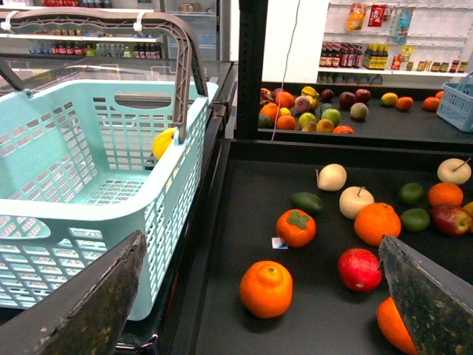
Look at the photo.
To get to the teal basket at (x=89, y=156), what vertical direction in the photo does the persimmon need to move in?
Answer:
up
If the persimmon were picked up and set down at the teal basket at (x=89, y=156), which way would it have moved across the image: left or right?
Answer:
left
Is the persimmon less than 2 inches in width? (yes/no)
Answer:
no
